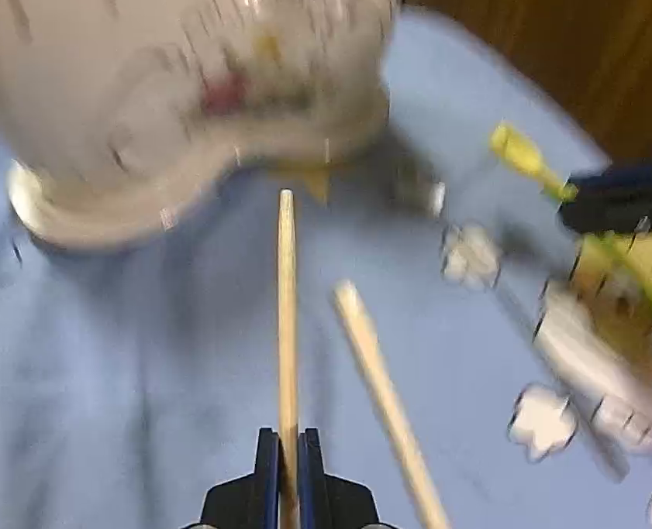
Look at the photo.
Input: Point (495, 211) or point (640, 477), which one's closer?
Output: point (640, 477)
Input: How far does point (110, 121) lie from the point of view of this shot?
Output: 13.9 centimetres
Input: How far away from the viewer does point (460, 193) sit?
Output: 24.0 centimetres
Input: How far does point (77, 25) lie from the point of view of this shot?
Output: 10.9 centimetres
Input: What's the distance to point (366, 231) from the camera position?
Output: 21.7 centimetres
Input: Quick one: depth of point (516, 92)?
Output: 30.9 centimetres
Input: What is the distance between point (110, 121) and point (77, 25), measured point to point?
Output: 3.7 centimetres
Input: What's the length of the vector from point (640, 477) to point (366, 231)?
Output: 17.2 centimetres
